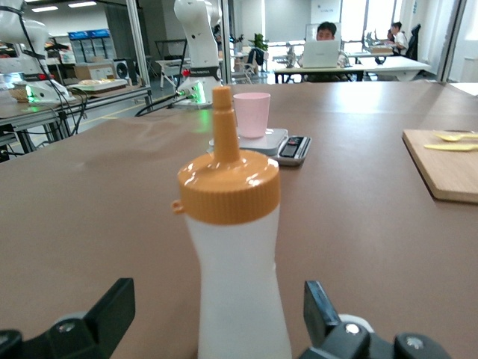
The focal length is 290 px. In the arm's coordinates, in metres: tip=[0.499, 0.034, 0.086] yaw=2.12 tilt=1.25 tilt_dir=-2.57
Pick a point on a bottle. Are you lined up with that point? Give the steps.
Bottle: at (229, 186)
Spot straight below the gripper: (221, 286)
Gap right in the image ~ 0.009 m
Gap up in the image ~ -0.006 m, ignoring height (the point only appears above the landing spot because of the viewpoint)
Image right, in the arm's axes = (cos(yaw), sin(yaw)) = (cos(2.12), sin(2.12)) = (-0.522, 0.853)
Image up, in the arm's axes = (-sin(yaw), cos(yaw)) = (-0.853, -0.522)
Move = gap right * image right + gap up * image up = 0.009 * (-0.522, 0.853) + (-0.006) * (-0.853, -0.522) = (0.000, 0.011) m
Target = tip + move = (0.499, 0.034) + (0.000, 0.011) = (0.499, 0.045) m
Length of the move = sqrt(0.000**2 + 0.011**2) = 0.011 m
Lined up (within 0.02 m)? 0.011 < 0.02, so yes
